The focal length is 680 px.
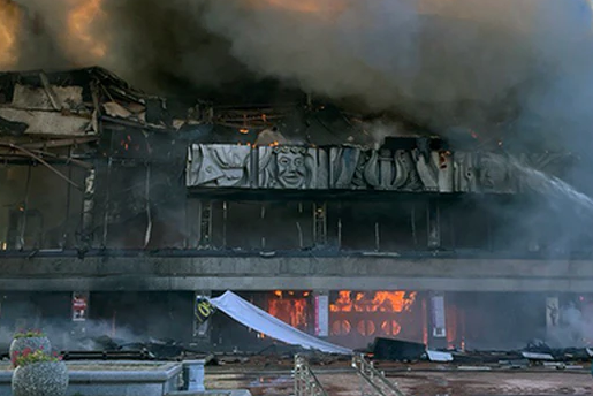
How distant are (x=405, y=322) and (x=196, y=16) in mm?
18813

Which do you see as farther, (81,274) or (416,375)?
(81,274)

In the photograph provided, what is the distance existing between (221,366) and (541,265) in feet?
61.2

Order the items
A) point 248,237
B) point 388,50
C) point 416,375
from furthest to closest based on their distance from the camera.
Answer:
point 248,237, point 388,50, point 416,375

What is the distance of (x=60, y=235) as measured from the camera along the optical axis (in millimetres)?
37520

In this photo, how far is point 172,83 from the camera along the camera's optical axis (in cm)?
3875

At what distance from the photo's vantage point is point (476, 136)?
36560 mm

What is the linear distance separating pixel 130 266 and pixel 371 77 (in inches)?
592

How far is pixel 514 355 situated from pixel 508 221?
40.9ft

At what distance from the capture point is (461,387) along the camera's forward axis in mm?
16655

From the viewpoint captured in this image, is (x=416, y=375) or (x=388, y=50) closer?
(x=416, y=375)

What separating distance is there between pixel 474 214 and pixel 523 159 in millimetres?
4187

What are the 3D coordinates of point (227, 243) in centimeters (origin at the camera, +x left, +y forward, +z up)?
(373, 3733, -244)

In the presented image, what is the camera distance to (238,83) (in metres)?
38.5

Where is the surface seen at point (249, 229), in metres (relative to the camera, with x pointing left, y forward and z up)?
(2.58, 37.83, -1.72)

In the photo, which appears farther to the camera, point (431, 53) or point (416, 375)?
point (431, 53)

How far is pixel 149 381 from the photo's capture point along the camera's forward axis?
11.4 meters

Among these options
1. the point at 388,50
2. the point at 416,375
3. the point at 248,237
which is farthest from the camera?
the point at 248,237

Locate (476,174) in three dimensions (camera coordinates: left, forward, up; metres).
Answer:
(-9.40, 35.49, 1.25)

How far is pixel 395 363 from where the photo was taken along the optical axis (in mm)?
24948

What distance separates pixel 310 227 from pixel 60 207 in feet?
45.2

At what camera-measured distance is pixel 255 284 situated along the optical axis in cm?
3341

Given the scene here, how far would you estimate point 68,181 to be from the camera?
3579cm
